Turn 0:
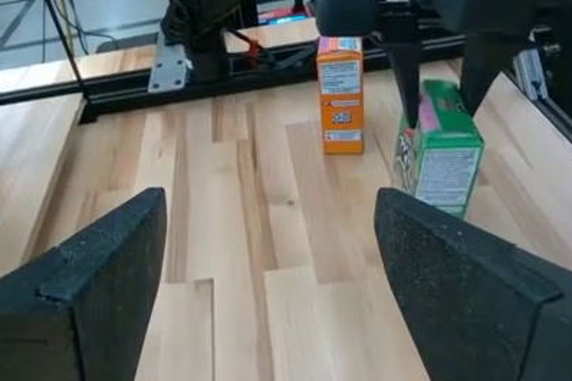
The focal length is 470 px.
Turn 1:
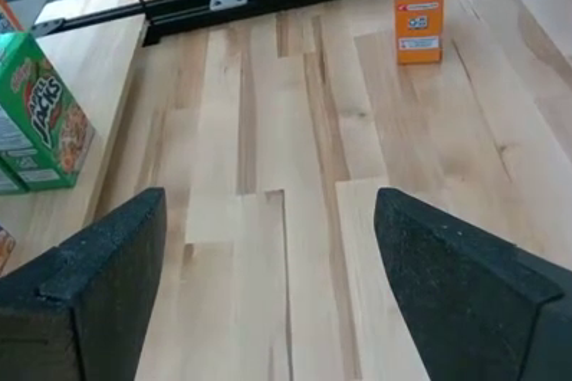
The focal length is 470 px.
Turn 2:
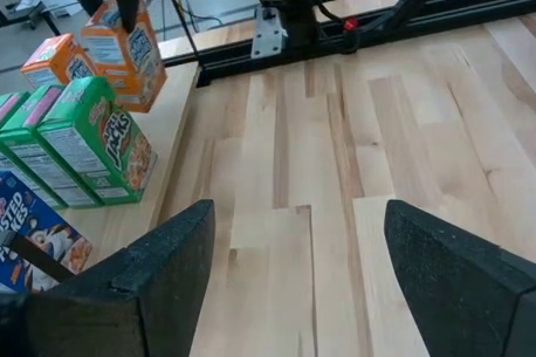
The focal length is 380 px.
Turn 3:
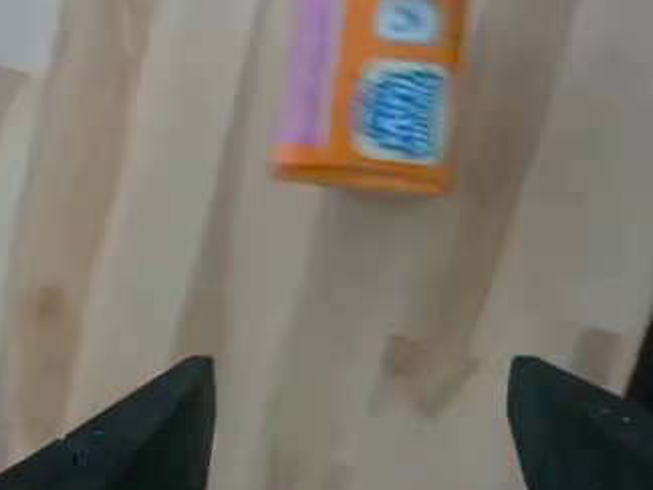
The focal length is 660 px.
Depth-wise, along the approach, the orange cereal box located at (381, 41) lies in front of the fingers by 5.8 cm.
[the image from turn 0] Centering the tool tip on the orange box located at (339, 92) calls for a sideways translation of 9.5 cm to the right.
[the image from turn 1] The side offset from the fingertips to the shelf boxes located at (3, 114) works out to 18.0 cm to the left.
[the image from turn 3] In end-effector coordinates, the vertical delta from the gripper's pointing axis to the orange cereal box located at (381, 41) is 5.4 cm up.
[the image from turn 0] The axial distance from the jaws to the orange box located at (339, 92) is 34.0 cm.
